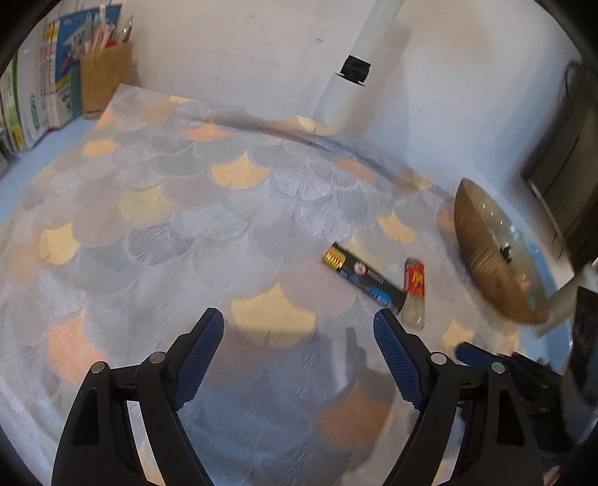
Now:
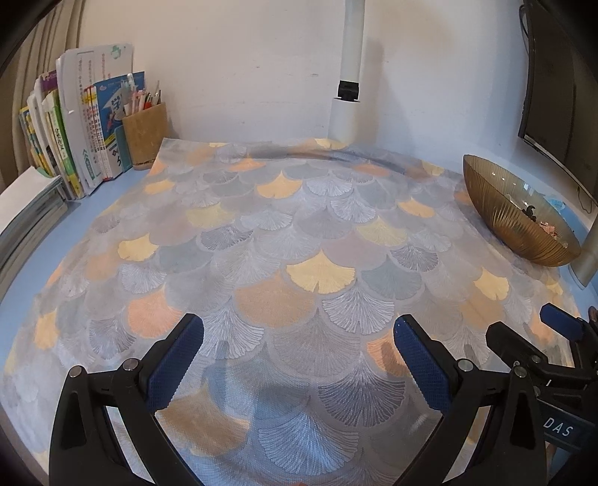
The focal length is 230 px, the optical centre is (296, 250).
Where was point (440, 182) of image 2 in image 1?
[426, 198]
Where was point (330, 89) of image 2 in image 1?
[333, 61]
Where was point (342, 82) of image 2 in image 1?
[351, 58]
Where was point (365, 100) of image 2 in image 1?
[371, 85]
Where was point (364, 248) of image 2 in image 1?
[332, 282]
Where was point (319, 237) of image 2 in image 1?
[279, 259]
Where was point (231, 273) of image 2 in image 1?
[162, 305]
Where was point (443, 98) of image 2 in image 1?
[456, 110]
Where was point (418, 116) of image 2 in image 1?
[422, 119]
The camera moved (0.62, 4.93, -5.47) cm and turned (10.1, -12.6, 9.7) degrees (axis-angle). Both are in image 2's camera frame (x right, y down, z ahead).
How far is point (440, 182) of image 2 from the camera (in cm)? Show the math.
Match in image 1: (426, 198)
Lens distortion: too large to triangulate
Depth ≈ 33.6 cm
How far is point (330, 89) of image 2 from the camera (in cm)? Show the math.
Match in image 1: (333, 61)
Lens distortion: too large to triangulate
Depth ≈ 33.6 cm
